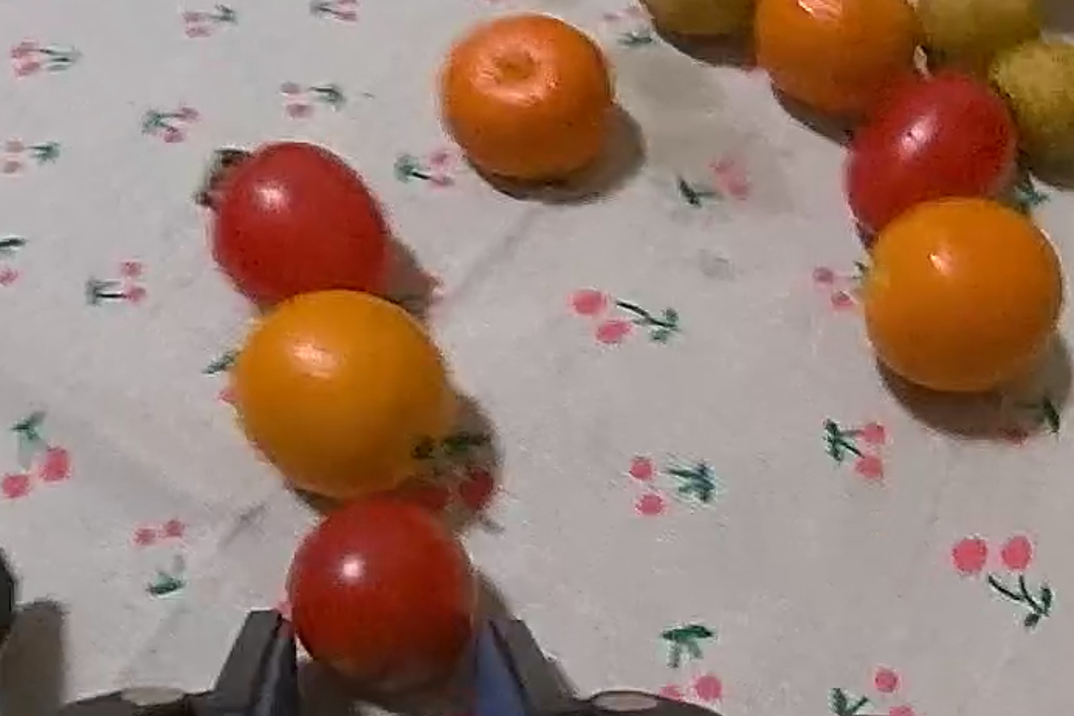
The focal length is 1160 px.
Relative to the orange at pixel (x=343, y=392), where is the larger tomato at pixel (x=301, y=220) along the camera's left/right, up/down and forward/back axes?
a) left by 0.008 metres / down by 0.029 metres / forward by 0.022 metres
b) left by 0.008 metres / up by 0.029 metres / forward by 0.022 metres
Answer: b)
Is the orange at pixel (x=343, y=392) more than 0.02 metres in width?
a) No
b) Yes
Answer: b)
